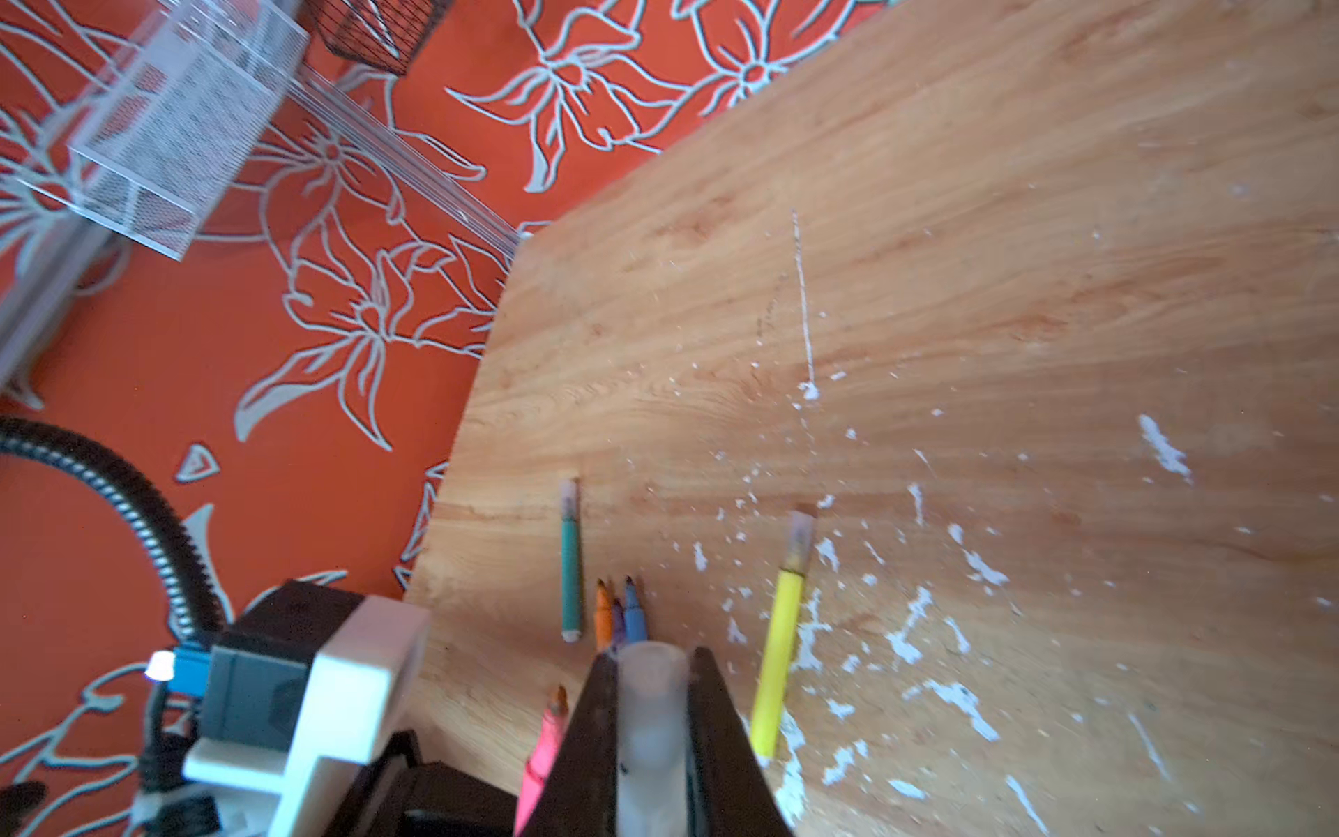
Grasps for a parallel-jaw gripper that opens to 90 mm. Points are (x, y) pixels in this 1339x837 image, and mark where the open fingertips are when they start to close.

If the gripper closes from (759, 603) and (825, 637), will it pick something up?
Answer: Yes

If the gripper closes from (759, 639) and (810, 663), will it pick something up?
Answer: Yes

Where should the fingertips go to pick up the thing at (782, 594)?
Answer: [[762, 619], [816, 638]]

